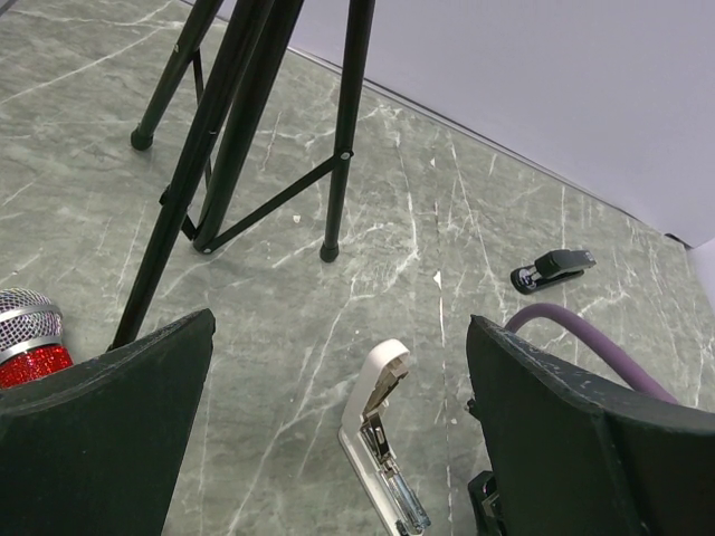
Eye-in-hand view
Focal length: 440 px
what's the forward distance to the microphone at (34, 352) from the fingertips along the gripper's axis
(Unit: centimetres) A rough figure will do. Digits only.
5
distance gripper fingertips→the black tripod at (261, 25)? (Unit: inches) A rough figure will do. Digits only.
5
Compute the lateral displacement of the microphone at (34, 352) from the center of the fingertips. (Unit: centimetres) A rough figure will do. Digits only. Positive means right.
-19
